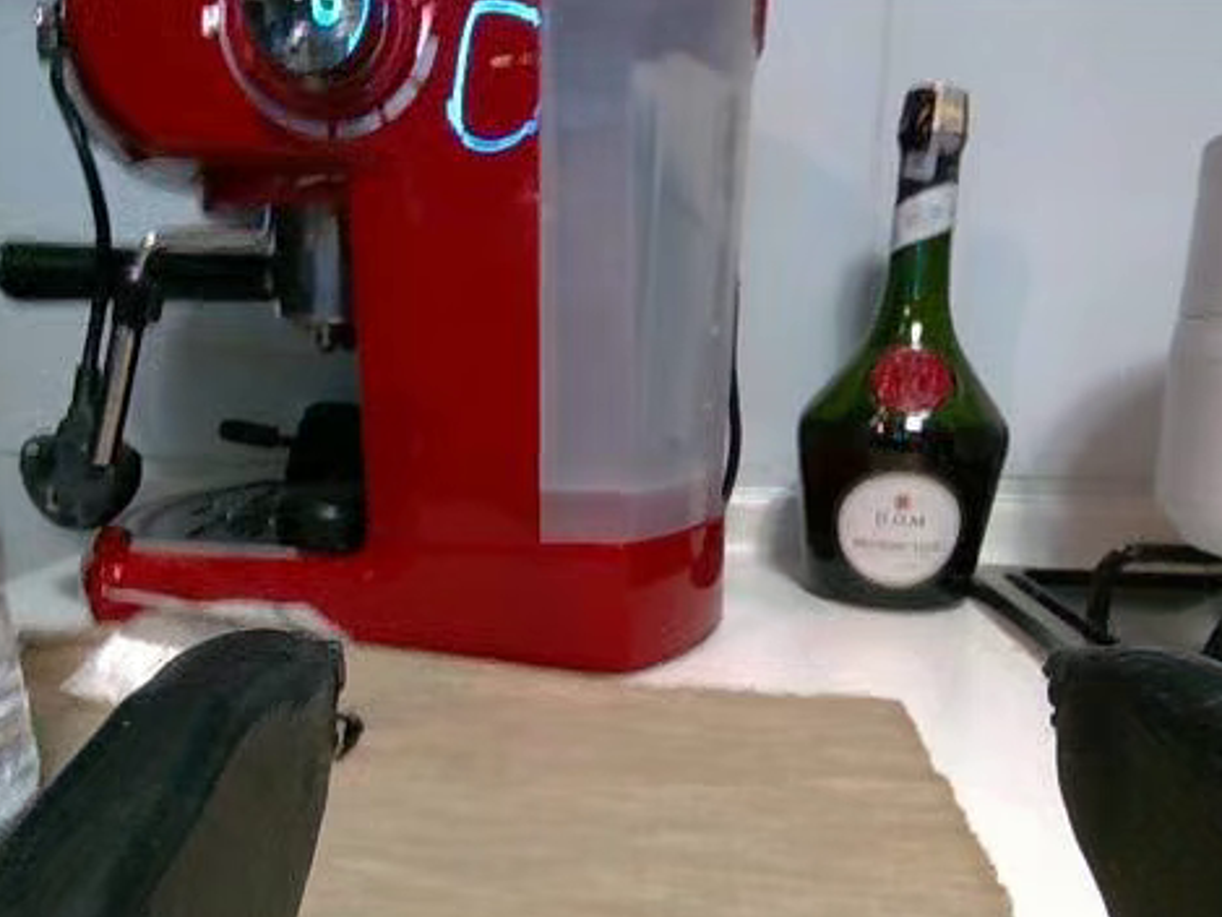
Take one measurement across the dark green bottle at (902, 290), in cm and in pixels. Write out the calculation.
True size ≈ 22.3 cm
Endpoints: (902, 113), (902, 605)
Size in the image = 605 - 113 = 492 px
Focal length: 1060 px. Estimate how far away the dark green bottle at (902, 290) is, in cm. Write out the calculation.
Distance = focal length * true size / size in the image = 1060 * 22.3 / 492 = 48.0 cm
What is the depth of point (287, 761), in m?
0.083
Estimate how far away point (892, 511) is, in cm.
47.5
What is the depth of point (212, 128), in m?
0.359
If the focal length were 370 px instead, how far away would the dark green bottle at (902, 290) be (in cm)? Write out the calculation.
Distance = focal length * true size / size in the image = 370 * 22.3 / 492 = 16.8 cm
